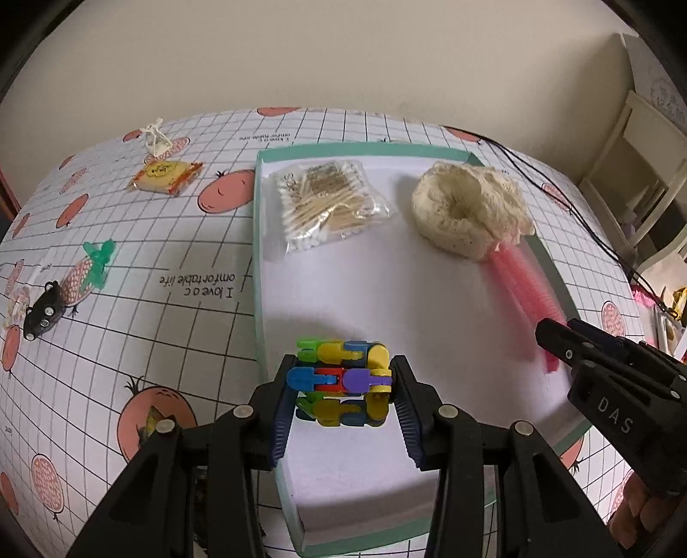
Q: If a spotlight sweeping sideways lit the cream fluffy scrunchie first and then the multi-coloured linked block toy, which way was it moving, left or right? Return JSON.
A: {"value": "left"}
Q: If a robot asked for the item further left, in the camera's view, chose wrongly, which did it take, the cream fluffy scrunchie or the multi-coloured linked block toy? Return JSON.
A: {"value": "the cream fluffy scrunchie"}
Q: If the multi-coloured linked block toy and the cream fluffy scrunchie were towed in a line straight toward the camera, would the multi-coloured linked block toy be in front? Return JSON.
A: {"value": "yes"}
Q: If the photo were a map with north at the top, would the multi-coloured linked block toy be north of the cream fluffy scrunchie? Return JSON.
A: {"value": "no"}
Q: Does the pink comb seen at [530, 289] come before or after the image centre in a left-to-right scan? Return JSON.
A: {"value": "after"}
